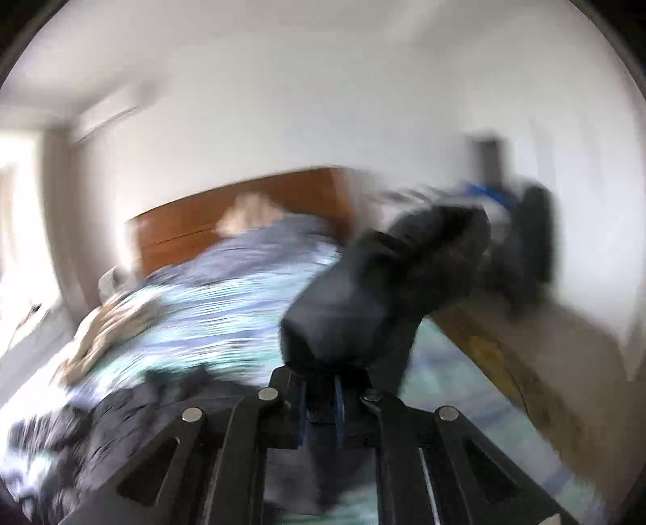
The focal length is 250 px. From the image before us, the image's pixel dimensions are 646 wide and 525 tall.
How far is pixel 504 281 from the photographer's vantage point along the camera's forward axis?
4.072 ft

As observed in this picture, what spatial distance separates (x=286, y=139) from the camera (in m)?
1.690

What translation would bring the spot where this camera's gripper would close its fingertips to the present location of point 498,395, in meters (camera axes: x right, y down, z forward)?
(0.362, 0.200, 0.240)

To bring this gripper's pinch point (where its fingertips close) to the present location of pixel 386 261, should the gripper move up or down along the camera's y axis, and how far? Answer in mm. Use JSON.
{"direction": "up", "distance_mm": 43}

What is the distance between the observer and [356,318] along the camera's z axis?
0.077 m

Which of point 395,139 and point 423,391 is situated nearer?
point 423,391

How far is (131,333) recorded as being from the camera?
2.664 ft

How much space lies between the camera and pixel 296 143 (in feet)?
5.609

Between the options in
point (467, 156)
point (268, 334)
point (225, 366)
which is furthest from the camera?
point (467, 156)

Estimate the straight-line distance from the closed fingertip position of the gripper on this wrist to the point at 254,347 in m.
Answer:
0.594

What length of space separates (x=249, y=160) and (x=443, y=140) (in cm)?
171.5

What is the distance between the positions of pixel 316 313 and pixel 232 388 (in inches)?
18.77

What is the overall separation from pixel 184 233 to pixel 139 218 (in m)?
0.486

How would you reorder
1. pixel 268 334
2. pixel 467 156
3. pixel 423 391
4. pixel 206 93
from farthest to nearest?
pixel 467 156 > pixel 206 93 > pixel 268 334 > pixel 423 391

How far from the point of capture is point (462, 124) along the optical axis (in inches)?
69.42

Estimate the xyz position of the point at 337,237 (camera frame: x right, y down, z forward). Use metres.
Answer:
(0.132, -0.310, 1.818)

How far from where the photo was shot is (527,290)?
44.76 inches

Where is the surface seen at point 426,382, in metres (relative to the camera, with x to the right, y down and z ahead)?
(0.215, 0.205, 0.435)

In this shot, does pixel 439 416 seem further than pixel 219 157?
No

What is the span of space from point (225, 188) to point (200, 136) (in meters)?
0.542

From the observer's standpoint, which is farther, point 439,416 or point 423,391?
point 423,391

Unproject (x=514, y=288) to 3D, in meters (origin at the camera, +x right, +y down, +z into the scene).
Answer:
(1.177, 0.056, 1.160)

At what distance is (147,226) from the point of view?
1639mm

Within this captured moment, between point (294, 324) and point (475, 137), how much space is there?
2646 millimetres

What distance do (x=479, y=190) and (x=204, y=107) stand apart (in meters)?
2.389

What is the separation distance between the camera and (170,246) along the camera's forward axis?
169.1 centimetres

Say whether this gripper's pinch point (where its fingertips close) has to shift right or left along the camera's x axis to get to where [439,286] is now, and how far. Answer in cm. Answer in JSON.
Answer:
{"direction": "right", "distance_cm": 4.1}
